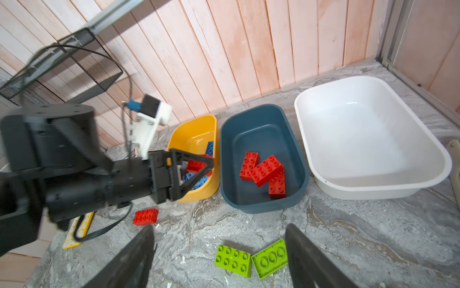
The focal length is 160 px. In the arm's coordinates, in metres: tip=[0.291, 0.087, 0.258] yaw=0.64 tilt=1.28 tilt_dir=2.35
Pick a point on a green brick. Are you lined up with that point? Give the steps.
Green brick: pixel (270, 259)
Spot straight below the gripper: (284, 280)
Error right in the picture ≈ -0.013 m
Error up in the picture ≈ 0.026 m
Picture right, in the arm's axes = (cos(yaw), sin(yaw)) = (cos(0.64), sin(0.64)) = (0.802, 0.597)
Picture up, in the arm's axes = (-sin(yaw), cos(yaw)) = (-0.597, 0.802)
Move = error right · picture right + error up · picture up = -0.013 · (0.802, 0.597) + 0.026 · (-0.597, 0.802) = (-0.026, 0.013) m
Goal = tip + move = (0.291, 0.087) + (-0.026, 0.013) = (0.265, 0.100) m
Length of the move = √((-0.026)² + 0.013²) = 0.029 m
Lined up (within 0.02 m)? 0.029 ≥ 0.02, so no
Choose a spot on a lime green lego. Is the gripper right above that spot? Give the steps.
Lime green lego: pixel (232, 259)
Spot straight below the gripper: (284, 280)
Error right in the picture ≈ -0.077 m
Error up in the picture ≈ 0.030 m
Picture right, in the arm's axes = (cos(yaw), sin(yaw)) = (cos(0.64), sin(0.64)) = (0.802, 0.597)
Picture up, in the arm's axes = (-sin(yaw), cos(yaw)) = (-0.597, 0.802)
Move = error right · picture right + error up · picture up = -0.077 · (0.802, 0.597) + 0.030 · (-0.597, 0.802) = (-0.080, -0.022) m
Goal = tip + move = (0.291, 0.087) + (-0.080, -0.022) = (0.211, 0.065) m
Length of the move = √((-0.080)² + (-0.022)²) = 0.083 m
Lined up (within 0.02 m)? 0.083 ≥ 0.02, so no
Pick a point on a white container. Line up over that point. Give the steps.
White container: pixel (376, 155)
Spot straight below the gripper: (284, 280)
Error right in the picture ≈ 0.216 m
Error up in the picture ≈ 0.160 m
Picture right, in the arm's axes = (cos(yaw), sin(yaw)) = (cos(0.64), sin(0.64)) = (0.802, 0.597)
Picture up, in the arm's axes = (-sin(yaw), cos(yaw)) = (-0.597, 0.802)
Move = error right · picture right + error up · picture up = 0.216 · (0.802, 0.597) + 0.160 · (-0.597, 0.802) = (0.078, 0.257) m
Goal = tip + move = (0.291, 0.087) + (0.078, 0.257) = (0.369, 0.344) m
Length of the move = √(0.078² + 0.257²) = 0.269 m
Lined up to begin with (within 0.02 m)? 0.269 ≥ 0.02, so no
